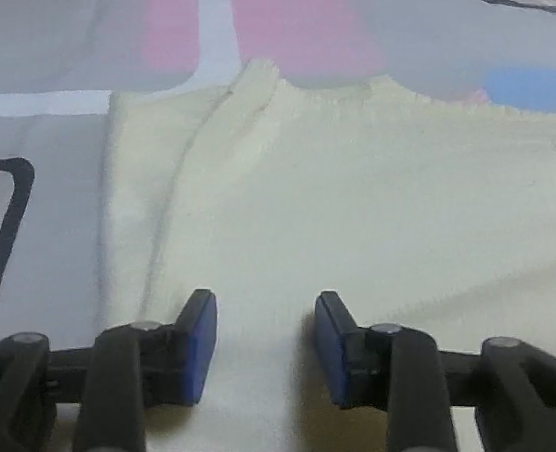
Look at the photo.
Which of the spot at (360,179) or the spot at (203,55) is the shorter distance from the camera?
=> the spot at (360,179)
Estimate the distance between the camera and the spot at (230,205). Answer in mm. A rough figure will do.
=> 212 millimeters
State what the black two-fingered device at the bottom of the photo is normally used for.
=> It is normally used for gripping and moving objects.
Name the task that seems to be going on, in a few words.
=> Handling or folding a piece of fabric
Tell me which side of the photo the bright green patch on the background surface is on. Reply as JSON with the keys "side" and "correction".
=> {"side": "right", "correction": "The patch near the upper right is blue, not bright green."}
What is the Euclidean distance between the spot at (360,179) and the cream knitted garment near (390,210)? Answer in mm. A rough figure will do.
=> 21 millimeters
